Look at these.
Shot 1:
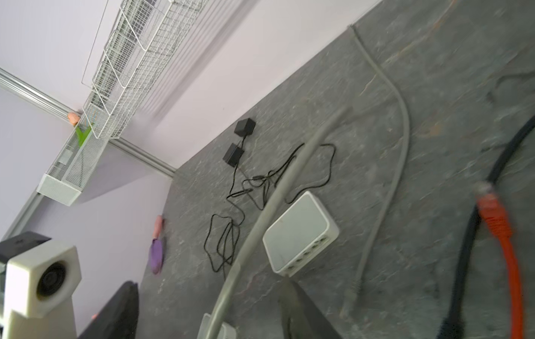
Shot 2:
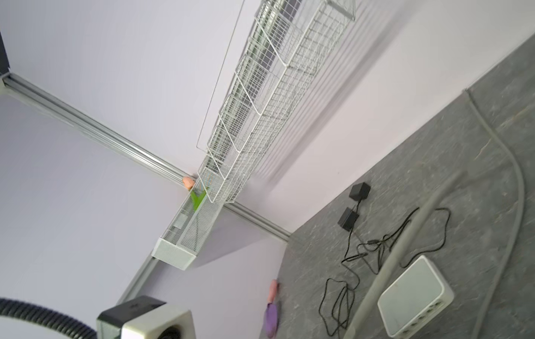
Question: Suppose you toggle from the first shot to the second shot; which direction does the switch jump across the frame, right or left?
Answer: right

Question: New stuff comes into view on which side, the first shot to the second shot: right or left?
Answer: left

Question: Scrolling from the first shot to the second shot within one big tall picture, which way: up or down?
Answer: up

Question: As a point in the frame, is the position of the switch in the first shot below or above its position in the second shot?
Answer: above

